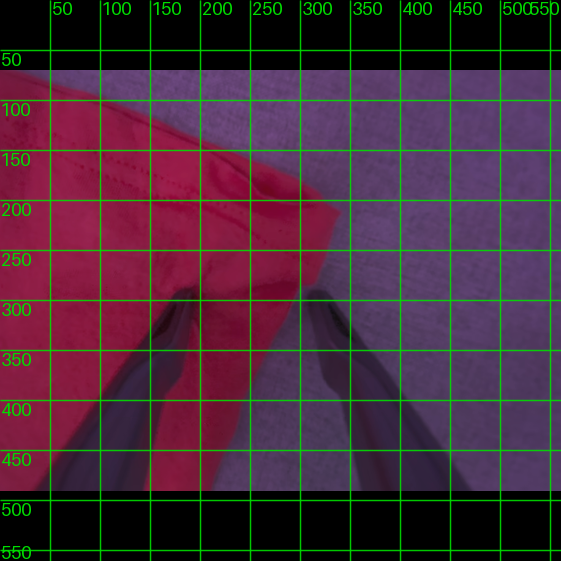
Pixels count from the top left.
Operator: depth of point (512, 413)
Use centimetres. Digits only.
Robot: 10.9
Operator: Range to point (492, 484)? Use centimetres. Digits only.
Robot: 11.2
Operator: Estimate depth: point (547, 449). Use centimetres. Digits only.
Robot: 11.0
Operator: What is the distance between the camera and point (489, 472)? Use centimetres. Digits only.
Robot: 11.1
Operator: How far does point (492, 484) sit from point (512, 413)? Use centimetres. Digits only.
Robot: 2.8
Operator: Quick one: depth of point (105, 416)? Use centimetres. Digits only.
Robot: 5.9
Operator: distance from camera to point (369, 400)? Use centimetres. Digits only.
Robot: 7.1
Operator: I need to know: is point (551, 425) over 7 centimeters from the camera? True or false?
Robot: True.
